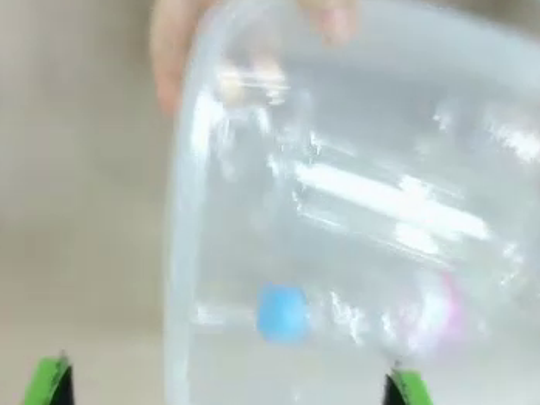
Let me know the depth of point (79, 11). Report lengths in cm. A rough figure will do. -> The distance from the camera to point (79, 11) is 37 cm.
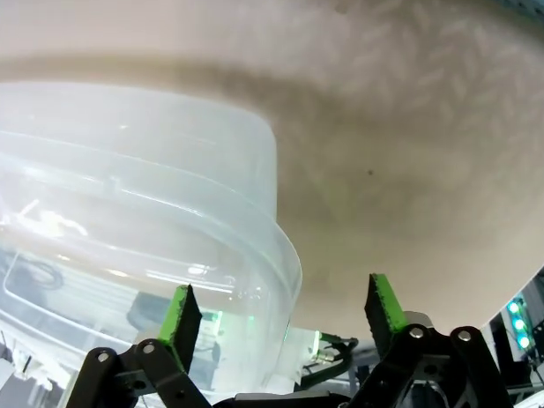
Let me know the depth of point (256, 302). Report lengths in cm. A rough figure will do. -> The distance from the camera to point (256, 302) is 25 cm.
